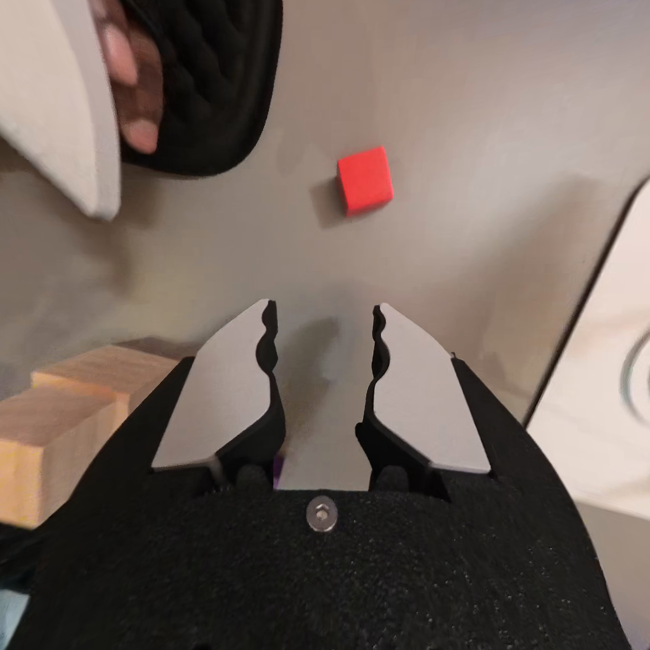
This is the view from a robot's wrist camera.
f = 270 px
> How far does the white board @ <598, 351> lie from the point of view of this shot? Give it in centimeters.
18.0 centimeters
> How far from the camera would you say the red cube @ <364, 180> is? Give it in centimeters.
14.1 centimeters
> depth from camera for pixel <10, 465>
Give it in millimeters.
107 millimeters
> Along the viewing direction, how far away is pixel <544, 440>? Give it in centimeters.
19.5 centimeters
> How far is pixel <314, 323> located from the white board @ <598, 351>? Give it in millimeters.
188 millimeters
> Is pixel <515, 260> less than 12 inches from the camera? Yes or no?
yes
